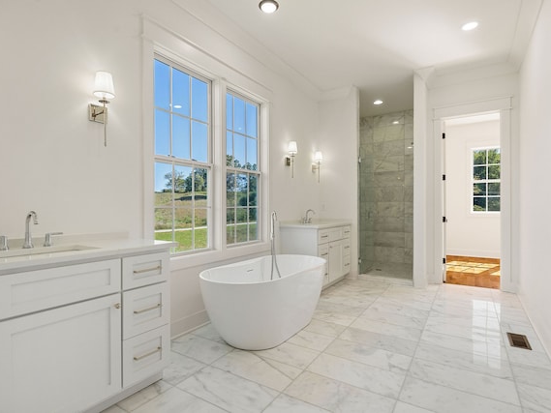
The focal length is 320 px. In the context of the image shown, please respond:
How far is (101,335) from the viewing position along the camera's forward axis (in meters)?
1.63

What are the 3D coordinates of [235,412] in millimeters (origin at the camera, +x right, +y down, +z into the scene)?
(-217, 1126, 1723)

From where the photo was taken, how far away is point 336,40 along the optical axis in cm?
355

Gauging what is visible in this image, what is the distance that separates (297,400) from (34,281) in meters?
1.50

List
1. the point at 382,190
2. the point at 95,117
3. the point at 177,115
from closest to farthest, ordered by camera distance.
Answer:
the point at 95,117 → the point at 177,115 → the point at 382,190

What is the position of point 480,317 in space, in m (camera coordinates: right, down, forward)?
(2.10, 1.14, 3.25)

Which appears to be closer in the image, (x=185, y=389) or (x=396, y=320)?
(x=185, y=389)

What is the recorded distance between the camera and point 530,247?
3374 mm

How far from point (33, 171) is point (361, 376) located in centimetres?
242

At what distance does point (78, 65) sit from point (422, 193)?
13.6 feet

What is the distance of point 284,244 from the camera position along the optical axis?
13.9ft

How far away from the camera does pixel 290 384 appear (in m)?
2.00

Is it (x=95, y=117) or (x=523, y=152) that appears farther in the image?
(x=523, y=152)

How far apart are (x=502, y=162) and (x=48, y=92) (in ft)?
16.3

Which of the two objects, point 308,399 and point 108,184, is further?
point 108,184

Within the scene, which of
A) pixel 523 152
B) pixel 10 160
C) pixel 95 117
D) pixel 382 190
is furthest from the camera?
pixel 382 190

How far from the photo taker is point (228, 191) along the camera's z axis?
345 centimetres

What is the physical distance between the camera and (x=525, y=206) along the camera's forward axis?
3.68 meters

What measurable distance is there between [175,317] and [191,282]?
32cm

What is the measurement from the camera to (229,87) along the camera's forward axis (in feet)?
11.1

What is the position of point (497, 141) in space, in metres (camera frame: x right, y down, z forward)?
(4.51, -1.32, 6.46)

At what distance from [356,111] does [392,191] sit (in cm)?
182

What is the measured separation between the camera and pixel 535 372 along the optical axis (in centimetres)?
217
